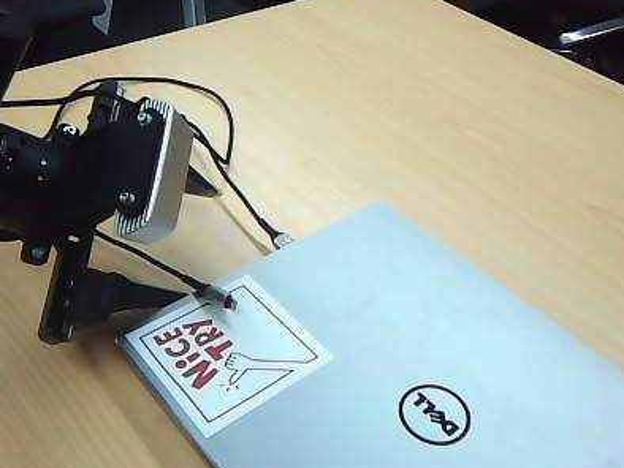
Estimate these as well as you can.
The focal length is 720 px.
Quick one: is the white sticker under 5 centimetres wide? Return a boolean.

false

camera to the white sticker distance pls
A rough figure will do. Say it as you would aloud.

forty-two centimetres

